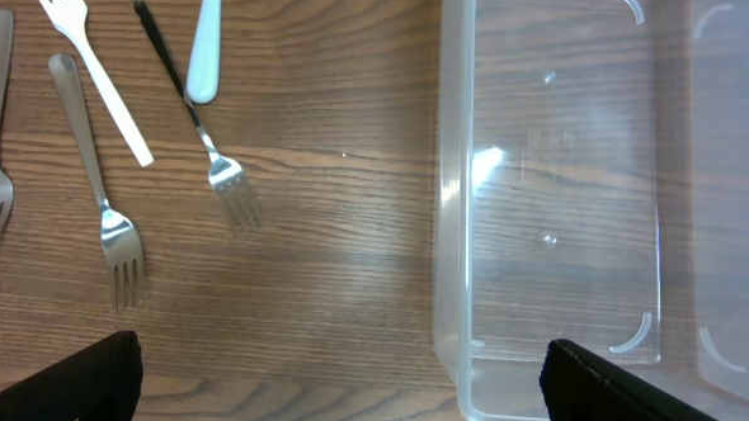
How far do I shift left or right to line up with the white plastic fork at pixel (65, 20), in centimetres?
left: 20.3
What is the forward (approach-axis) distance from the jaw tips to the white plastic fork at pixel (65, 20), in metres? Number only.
0.255
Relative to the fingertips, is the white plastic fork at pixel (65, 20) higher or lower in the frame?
higher
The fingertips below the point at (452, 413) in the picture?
no
